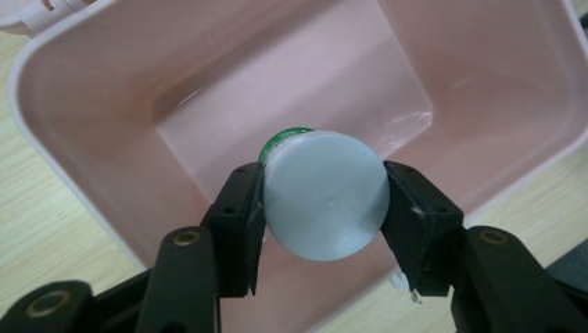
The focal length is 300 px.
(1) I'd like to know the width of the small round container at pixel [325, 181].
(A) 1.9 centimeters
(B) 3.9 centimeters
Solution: B
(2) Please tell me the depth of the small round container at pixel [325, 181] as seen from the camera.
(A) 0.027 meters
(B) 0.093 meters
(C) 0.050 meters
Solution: B
